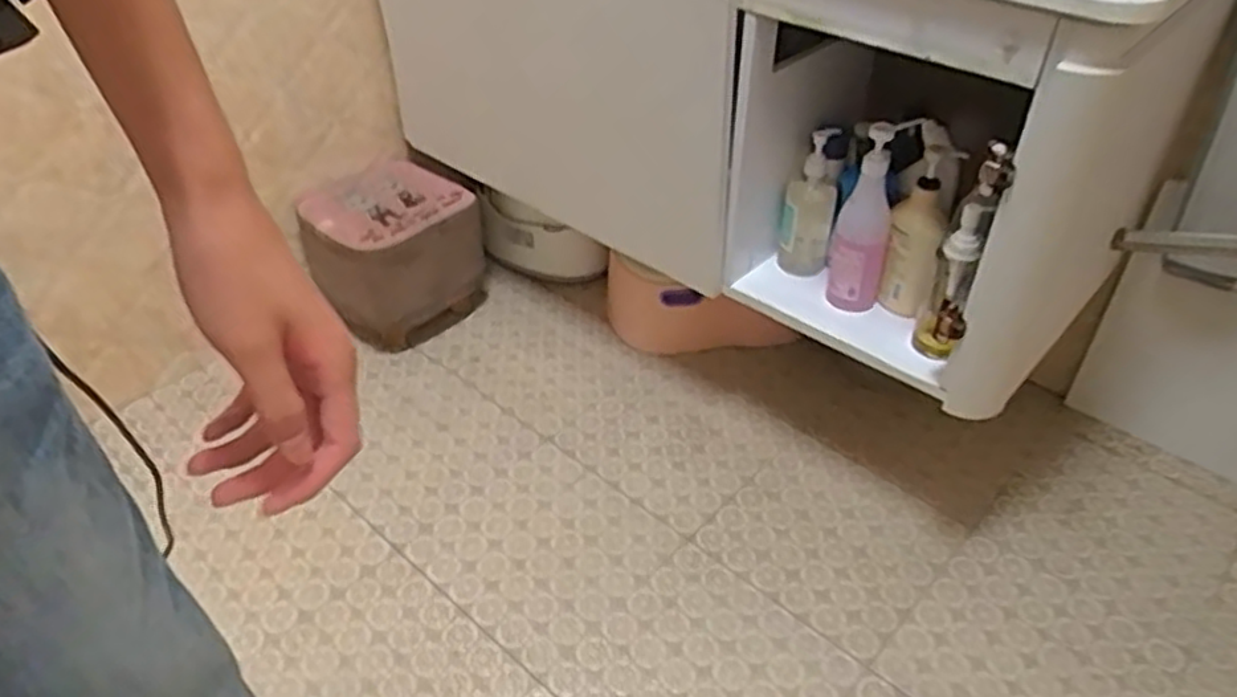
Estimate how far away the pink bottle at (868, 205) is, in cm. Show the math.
Endpoints: (891, 122), (843, 310)
Real size ≈ 26.4 cm
Size in pixels = √((891 - 843)² + (310 - 122)²) = 194 px
Focal length ≈ 840 px
Distance = focal length · real size / size in pixels = 840 · 26.4 / 194 = 114.3 cm
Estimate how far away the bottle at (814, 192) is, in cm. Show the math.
Endpoints: (825, 128), (798, 276)
Real size ≈ 22.0 cm
Size in pixels = √((825 - 798)² + (276 - 128)²) = 150 px
Distance = focal length · real size / size in pixels = 840 · 22.0 / 150 = 123.2 cm
